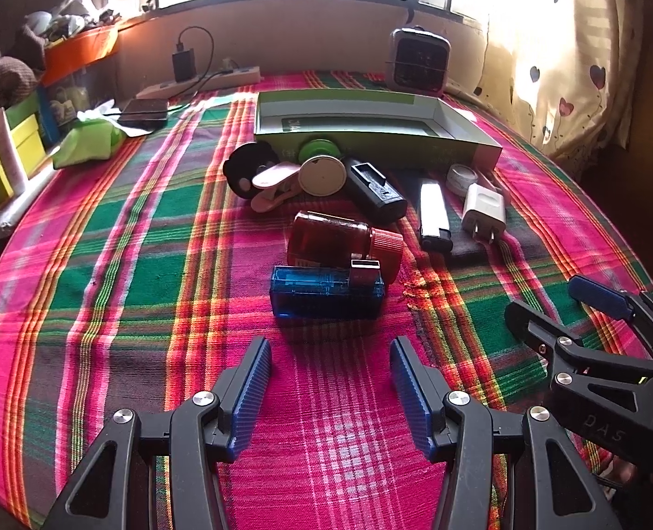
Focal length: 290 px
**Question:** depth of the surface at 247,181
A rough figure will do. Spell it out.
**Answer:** one hundred ninety-two millimetres

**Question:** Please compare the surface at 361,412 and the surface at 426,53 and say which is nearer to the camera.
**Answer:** the surface at 361,412

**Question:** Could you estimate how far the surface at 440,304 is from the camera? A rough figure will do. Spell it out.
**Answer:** one hundred forty-nine millimetres

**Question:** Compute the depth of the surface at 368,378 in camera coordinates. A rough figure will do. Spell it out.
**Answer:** one hundred twenty millimetres

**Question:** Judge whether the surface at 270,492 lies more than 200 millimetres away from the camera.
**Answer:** nope

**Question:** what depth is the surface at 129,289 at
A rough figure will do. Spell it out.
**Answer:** one hundred forty-three millimetres

